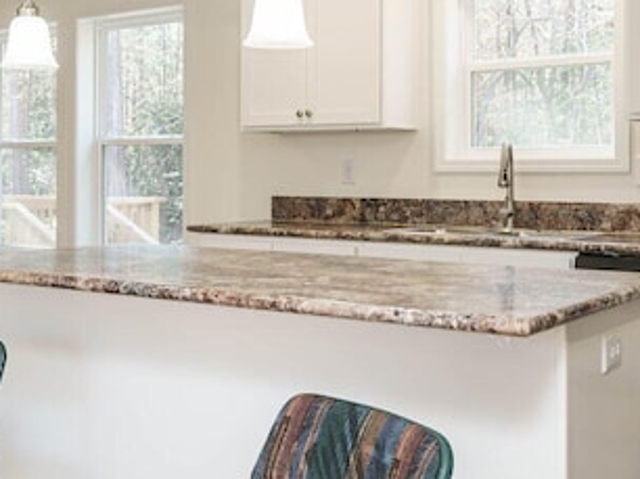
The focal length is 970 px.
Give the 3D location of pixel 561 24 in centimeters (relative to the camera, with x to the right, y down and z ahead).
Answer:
(108, -96, 429)

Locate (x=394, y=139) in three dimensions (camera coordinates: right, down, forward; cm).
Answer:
(36, -49, 470)

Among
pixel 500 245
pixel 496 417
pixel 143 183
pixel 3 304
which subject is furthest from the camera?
pixel 143 183

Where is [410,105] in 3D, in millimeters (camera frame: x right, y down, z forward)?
(429, -633, 4537)

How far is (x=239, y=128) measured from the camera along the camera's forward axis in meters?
5.24

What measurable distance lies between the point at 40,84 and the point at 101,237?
119 cm

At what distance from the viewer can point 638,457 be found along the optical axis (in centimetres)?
233

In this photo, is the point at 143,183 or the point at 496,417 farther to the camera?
the point at 143,183

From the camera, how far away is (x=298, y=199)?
16.6ft

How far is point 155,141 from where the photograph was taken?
5794mm

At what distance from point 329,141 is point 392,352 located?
2931mm

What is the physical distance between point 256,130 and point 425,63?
3.06 feet

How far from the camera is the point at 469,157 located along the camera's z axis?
4533 mm

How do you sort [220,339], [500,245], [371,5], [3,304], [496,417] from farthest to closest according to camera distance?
[371,5], [500,245], [3,304], [220,339], [496,417]

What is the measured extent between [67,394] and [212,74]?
9.78 feet

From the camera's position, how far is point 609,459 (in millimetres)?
2125

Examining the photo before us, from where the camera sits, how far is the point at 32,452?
2.78 metres

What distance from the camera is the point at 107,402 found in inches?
102

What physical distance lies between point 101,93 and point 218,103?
1.12m

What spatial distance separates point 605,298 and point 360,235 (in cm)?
213

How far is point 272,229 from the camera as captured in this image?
14.3 feet

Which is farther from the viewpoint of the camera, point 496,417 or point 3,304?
point 3,304

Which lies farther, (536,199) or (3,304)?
(536,199)
